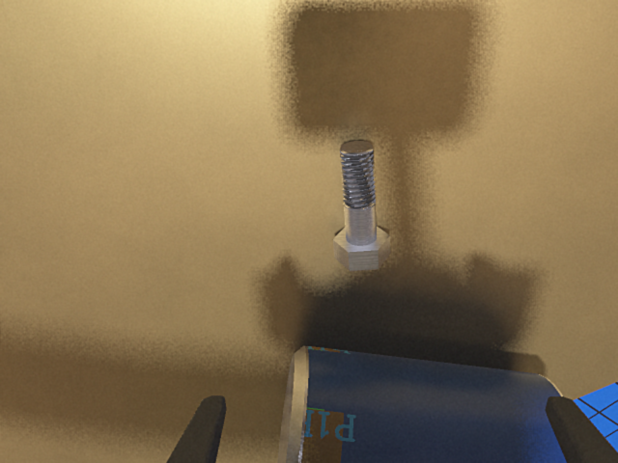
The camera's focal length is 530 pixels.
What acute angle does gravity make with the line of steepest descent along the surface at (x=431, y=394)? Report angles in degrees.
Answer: 7 deg
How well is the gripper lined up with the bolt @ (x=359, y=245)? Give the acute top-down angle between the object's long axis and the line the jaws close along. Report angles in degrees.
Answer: 87 deg
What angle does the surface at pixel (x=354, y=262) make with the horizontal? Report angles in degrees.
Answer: 0 deg
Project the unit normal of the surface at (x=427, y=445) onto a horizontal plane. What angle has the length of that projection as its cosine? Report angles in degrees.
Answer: 37 deg
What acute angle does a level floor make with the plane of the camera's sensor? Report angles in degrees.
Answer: 31 deg
